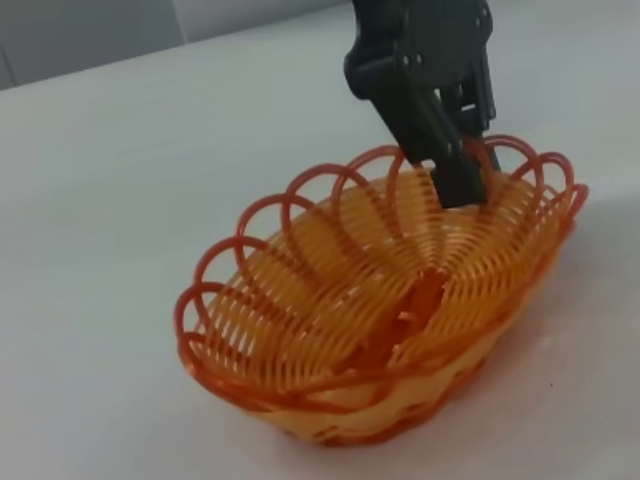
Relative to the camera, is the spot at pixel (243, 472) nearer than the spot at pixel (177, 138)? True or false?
true

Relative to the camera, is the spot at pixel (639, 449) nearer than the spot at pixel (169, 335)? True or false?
true

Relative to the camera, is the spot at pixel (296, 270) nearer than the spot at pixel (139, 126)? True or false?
true

